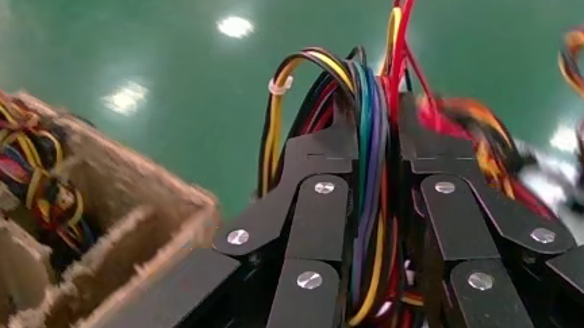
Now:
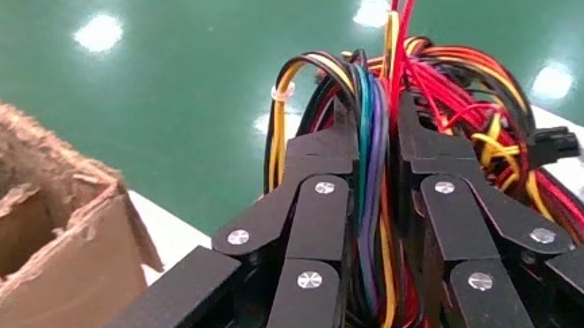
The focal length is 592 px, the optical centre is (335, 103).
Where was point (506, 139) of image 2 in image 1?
[492, 163]
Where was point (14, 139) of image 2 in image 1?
[135, 173]
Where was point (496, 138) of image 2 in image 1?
[485, 160]
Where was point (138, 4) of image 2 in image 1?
[164, 67]
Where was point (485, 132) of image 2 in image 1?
[477, 155]
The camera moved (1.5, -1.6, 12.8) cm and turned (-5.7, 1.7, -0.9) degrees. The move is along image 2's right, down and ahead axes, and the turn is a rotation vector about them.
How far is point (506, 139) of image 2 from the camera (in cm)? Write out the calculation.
In image 1: (492, 163)
Lens distortion: small
With the camera's turn undone = (492, 163) rotated by (5.7, -1.7, 0.9) degrees = (472, 106)
Parallax in x = 472 − 506 = -34 px
Pixels from centre = 472 − 335 = 137 px
Depth = (focal length × move right − pixels from centre × move ahead) / parallax = (592 × 1.5 − 137 × 12.8) / (-34) = (888 − 1753.6) / (-34) = -865.6 / (-34) = 25.5 cm
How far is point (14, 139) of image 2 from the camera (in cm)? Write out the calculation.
In image 1: (135, 173)
Lens distortion: small
With the camera's turn undone = (135, 173) rotated by (5.7, -1.7, 0.9) degrees = (116, 111)
Parallax in x = 116 − 14 = 102 px
Pixels from centre = 116 − 335 = -219 px
Depth = (focal length × move right − pixels from centre × move ahead) / parallax = (592 × 1.5 − (-219) × 12.8) / 102 = (888 − (-2803.2)) / 102 = 3691.2 / 102 = 36.2 cm
